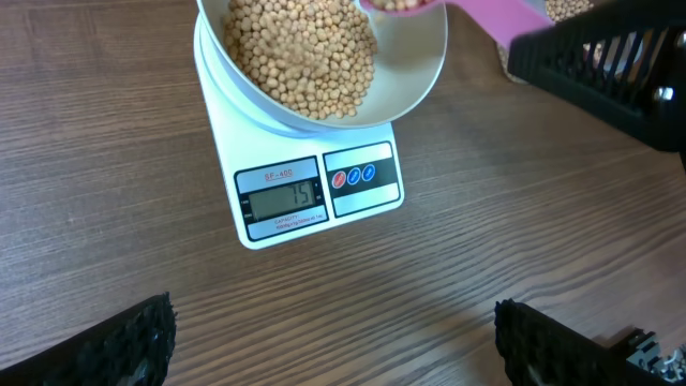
how much the gripper must go left-right, up-down and front-back for touching the bowl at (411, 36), in mm? Positive means right and up and forward.
(52, 63, 225)

Tell me whether the jaws would still fall short of the scale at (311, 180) once pushed 78 millimetres along their axis.
Yes

Before grasping the pink scoop, what lateral and vertical alignment move is needed, in mm? Use signs: + is right and up.
(79, 75)

In this picture, the scale is left of the gripper or right?
left

How far does the arm still need to advance before the fingertips are even with the pink scoop, in mm?
115

